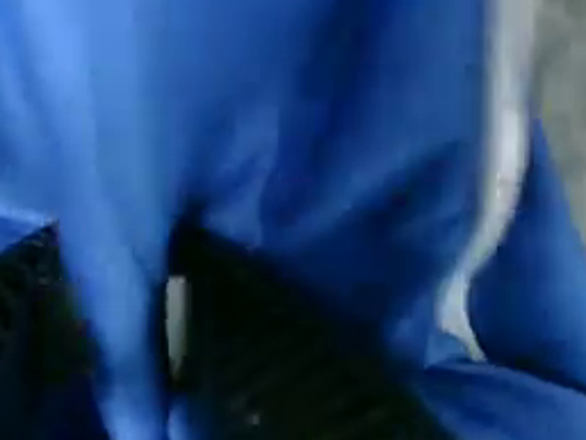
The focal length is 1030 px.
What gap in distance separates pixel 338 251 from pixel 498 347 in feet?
0.076

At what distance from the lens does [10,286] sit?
111 mm

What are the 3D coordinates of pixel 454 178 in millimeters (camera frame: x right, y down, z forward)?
(17, -5, 117)

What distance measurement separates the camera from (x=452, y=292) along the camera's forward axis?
0.126 m

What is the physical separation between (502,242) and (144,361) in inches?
1.70

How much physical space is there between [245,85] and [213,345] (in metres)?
0.028

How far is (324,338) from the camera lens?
0.108 meters

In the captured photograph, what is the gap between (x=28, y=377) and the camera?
4.34 inches

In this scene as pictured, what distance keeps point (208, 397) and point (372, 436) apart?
1.5 centimetres

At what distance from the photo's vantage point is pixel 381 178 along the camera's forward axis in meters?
0.119

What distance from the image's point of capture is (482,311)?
12.8 centimetres

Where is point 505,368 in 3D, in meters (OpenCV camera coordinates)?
(0.025, 0.017, 0.133)

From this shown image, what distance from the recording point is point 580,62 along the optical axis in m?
0.104

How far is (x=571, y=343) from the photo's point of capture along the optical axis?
0.131 m

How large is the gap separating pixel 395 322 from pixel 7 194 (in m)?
0.048

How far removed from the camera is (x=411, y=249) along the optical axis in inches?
4.84

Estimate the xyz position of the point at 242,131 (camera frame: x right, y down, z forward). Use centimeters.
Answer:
(-0.6, -1.0, 11.7)
